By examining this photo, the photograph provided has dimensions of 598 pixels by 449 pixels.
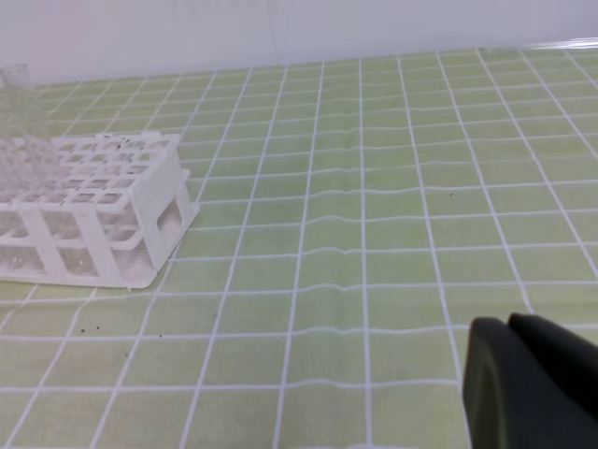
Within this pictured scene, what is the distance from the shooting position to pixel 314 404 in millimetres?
299

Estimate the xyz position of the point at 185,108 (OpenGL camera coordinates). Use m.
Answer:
(-0.122, 0.154, -0.670)

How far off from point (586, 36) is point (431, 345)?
553 mm

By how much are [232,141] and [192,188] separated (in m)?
0.092

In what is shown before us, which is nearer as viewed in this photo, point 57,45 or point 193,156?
point 193,156

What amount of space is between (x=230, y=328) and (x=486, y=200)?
0.222 metres

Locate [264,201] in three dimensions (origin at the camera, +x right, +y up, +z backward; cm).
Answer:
(-2.0, 3.2, -47.6)

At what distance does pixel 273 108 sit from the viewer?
0.641 metres

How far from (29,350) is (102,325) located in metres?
0.045

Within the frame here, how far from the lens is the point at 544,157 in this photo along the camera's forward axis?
1.569ft

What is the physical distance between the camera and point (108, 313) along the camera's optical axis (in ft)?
1.245

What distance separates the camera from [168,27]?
757mm

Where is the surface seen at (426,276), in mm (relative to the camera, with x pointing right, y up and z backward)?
(90, -24, -372)

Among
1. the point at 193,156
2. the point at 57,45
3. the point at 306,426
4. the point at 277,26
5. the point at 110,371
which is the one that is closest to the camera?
the point at 306,426

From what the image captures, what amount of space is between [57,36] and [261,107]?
1.107ft

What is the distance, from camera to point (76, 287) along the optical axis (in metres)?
0.408

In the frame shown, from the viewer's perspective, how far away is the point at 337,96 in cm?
64.5

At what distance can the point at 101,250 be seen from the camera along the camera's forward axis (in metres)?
0.387

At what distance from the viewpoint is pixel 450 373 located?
305 mm

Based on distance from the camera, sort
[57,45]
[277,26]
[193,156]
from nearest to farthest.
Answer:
1. [193,156]
2. [277,26]
3. [57,45]

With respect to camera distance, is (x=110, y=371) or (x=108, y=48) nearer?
(x=110, y=371)

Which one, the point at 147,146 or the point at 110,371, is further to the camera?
the point at 147,146

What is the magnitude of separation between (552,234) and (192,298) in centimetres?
25.0
